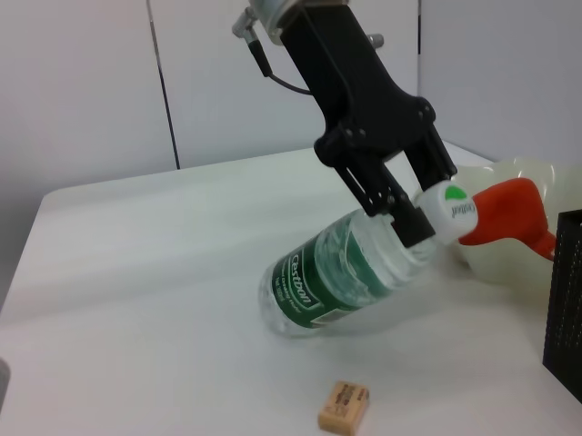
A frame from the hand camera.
Is the surface at (21, 187) farther from the camera than the eraser seen at (345, 405)? Yes.
What's the camera depth reading for the bottle seen at (341, 277) in centimetres? 34.7 cm.
Is the surface at (347, 402) or the surface at (366, 22) the nearer one? The surface at (347, 402).
How far away does the surface at (335, 151) sit from the point where this was shot in centimetres? 31.7 cm.
Who is nearer to the camera, the surface at (102, 407) or the surface at (230, 62)? The surface at (102, 407).
Determine whether the surface at (501, 106) is positioned at a distance of less than 100 cm from the camera. Yes.
